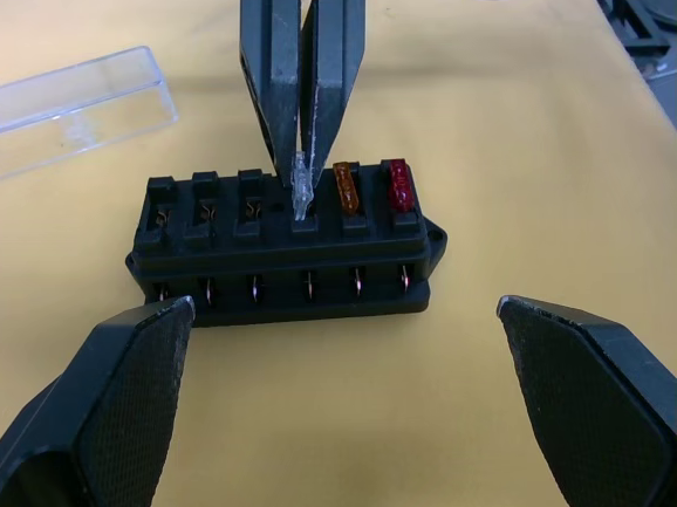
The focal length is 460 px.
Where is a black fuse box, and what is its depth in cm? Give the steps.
Position in the image: (220, 240)
Edge pixels: (128, 254), (445, 234)
Apparent span = sqrt((445 - 128)^2 + (254 - 234)^2) = 318 px
Real span ≈ 10.4 cm
Depth = focal length * real span / apparent span = 460 * 10.4 / 318 = 15.0 cm
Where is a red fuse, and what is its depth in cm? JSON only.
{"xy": [399, 190], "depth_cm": 13.7}
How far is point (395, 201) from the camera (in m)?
0.137
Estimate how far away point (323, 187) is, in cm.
14.9
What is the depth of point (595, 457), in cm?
6.9
